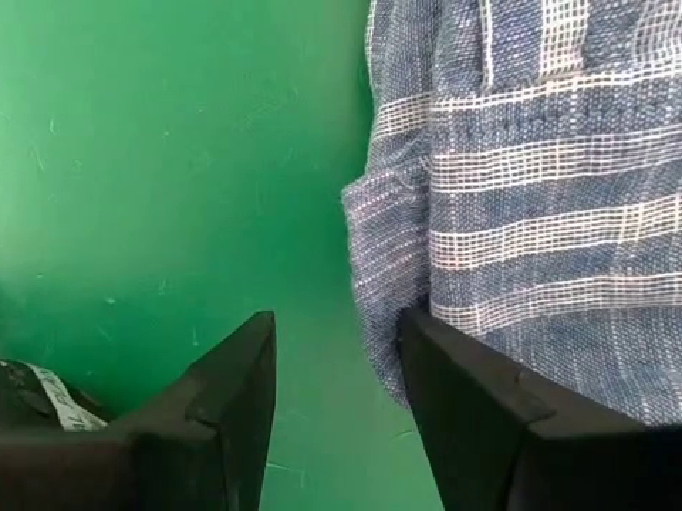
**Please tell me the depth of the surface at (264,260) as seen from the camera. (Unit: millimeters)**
roughly 148 mm

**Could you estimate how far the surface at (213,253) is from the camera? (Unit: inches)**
roughly 5.8 in

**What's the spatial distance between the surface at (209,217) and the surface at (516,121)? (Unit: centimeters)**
roughly 9.3 cm

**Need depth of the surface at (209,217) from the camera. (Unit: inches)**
roughly 5.7 in

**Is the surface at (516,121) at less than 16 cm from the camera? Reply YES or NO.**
YES

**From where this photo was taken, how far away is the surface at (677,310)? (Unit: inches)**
roughly 4.7 in

